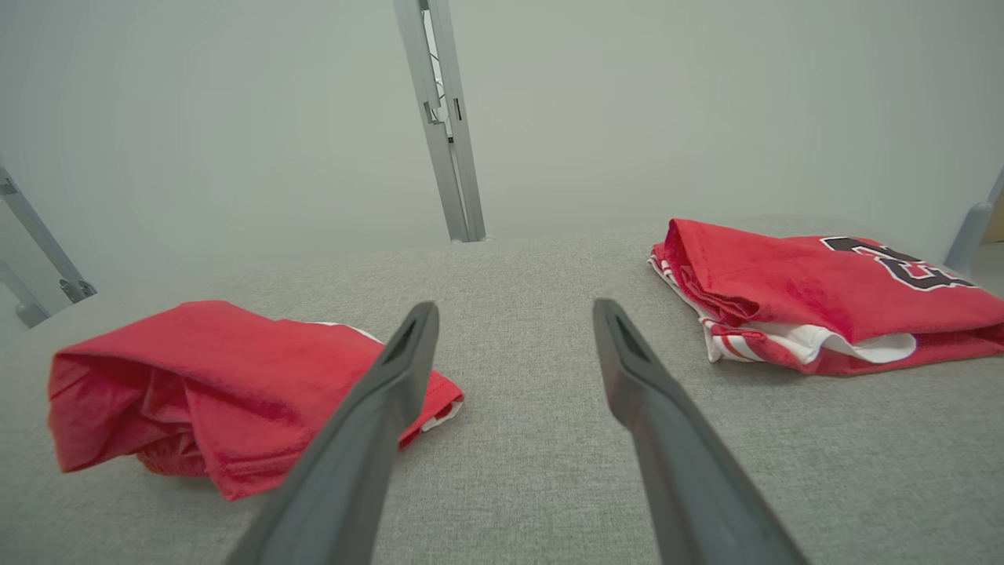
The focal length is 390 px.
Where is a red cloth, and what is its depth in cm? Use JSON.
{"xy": [207, 389], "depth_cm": 18.1}
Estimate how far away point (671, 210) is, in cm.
73.2
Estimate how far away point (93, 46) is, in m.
0.655
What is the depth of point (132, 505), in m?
0.222
